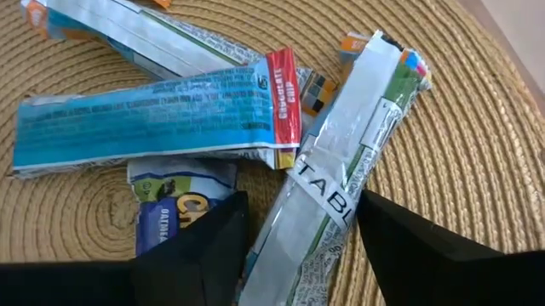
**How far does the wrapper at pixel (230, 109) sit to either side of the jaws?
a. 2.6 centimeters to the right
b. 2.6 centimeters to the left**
b

